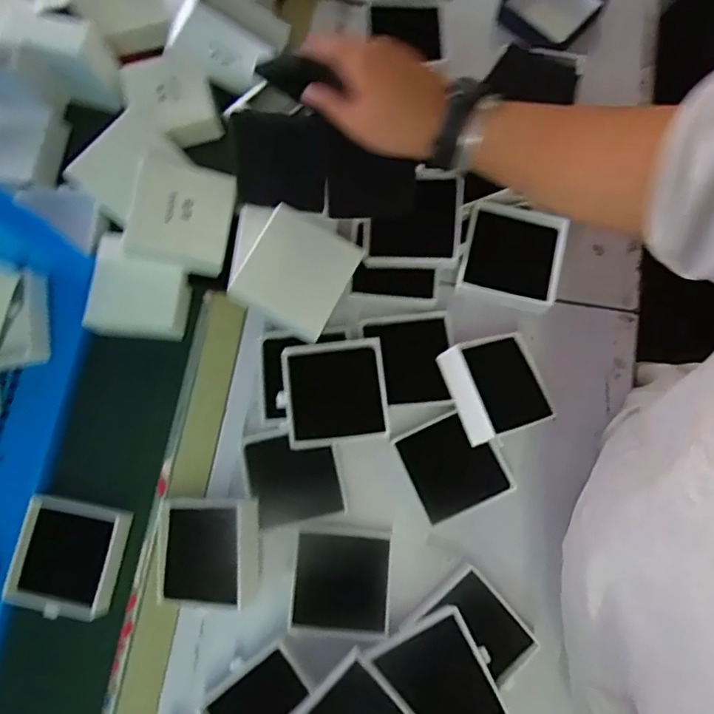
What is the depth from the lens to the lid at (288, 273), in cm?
50.6
